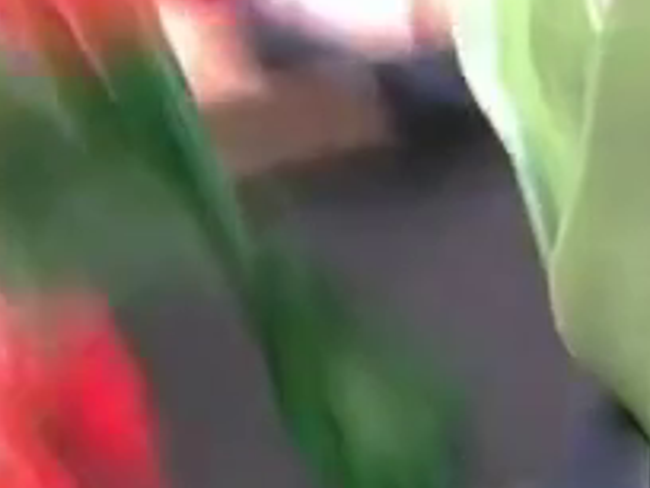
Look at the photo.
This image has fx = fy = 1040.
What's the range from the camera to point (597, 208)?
0.093 metres.

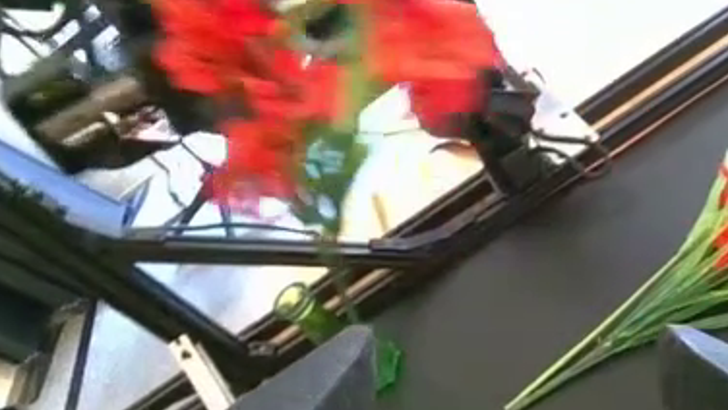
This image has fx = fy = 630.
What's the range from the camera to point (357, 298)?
0.672 metres.

